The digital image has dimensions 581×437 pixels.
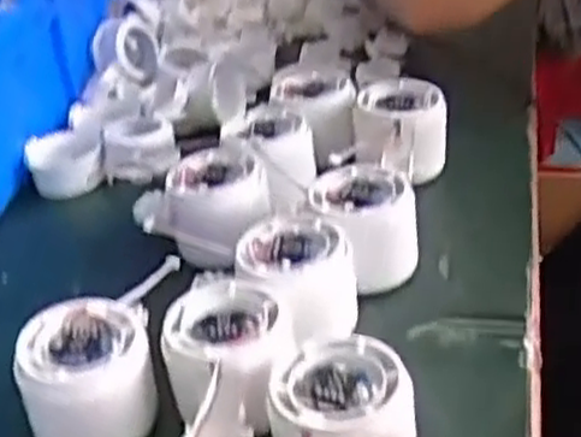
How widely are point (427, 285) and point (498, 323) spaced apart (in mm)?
54

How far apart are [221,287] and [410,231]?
116 mm

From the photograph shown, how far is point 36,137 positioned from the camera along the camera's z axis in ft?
2.10

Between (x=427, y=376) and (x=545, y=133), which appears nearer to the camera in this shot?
(x=427, y=376)

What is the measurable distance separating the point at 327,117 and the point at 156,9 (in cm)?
28.1

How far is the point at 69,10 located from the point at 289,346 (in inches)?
14.65

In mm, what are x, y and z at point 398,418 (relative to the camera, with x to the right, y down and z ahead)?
(42, 77, 349)

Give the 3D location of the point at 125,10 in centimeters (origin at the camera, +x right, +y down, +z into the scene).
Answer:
(-13.8, -17.4, 76.1)

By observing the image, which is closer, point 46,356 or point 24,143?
point 46,356

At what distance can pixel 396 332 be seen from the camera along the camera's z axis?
459mm

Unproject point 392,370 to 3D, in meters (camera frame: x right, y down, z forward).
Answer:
(0.041, 0.060, 0.362)

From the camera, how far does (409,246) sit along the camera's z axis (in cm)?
48.6

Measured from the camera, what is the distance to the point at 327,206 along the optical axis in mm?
475

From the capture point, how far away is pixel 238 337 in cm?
39.7

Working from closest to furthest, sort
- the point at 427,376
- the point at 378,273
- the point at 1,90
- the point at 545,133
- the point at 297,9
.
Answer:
the point at 427,376
the point at 378,273
the point at 1,90
the point at 297,9
the point at 545,133

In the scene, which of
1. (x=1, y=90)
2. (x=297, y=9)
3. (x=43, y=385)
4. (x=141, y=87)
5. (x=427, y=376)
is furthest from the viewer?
(x=297, y=9)

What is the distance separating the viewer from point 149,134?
62.7 cm

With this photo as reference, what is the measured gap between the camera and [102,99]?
2.223 feet

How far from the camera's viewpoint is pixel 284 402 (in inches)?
13.91

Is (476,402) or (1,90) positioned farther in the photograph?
(1,90)

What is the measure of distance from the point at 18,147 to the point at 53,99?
5.7 cm

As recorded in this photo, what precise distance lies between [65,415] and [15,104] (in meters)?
0.28

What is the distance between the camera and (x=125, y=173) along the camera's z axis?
621 millimetres
